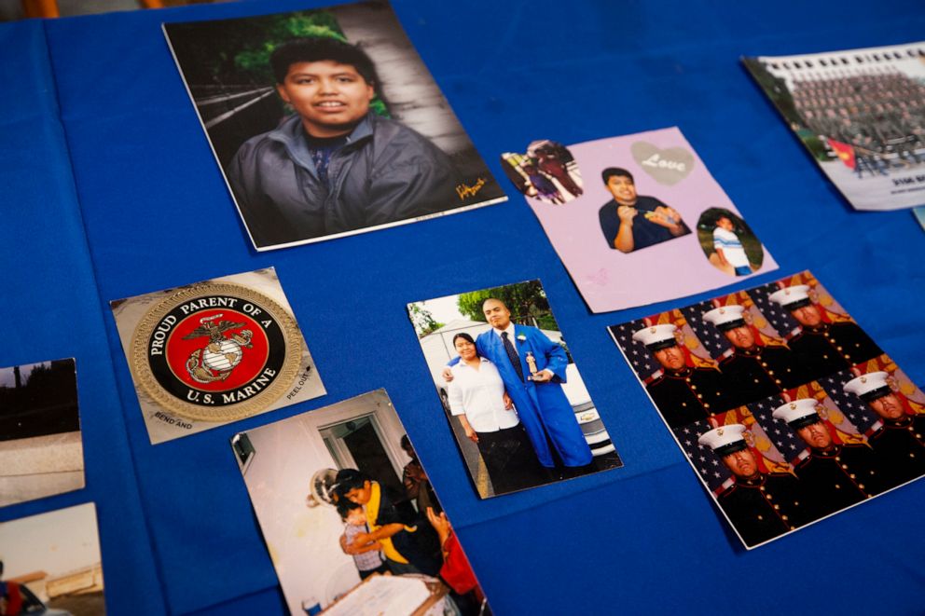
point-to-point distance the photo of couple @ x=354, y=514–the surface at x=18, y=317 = 26.2 cm.
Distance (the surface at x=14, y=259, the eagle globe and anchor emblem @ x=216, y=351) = 15.9 cm.
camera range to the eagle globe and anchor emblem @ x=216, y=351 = 74.4 cm.
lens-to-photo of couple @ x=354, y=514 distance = 70.7 cm.
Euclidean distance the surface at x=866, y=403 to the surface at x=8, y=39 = 71.8 cm.
